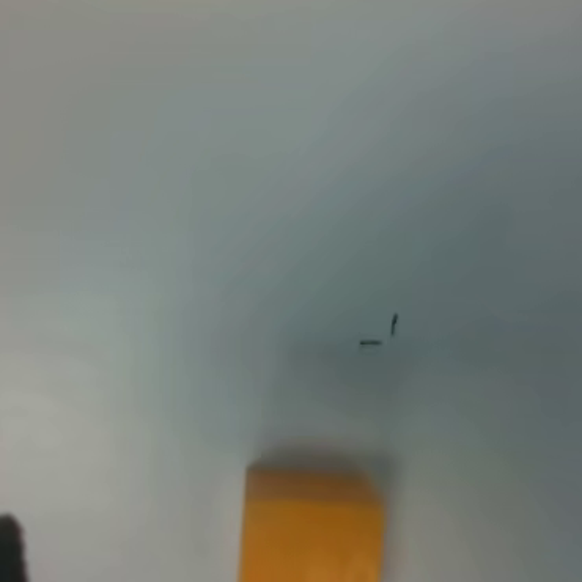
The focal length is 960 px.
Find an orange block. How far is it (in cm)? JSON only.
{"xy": [313, 530], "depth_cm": 27.6}
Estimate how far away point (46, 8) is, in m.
0.312
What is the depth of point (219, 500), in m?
0.314
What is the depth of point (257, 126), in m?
0.316
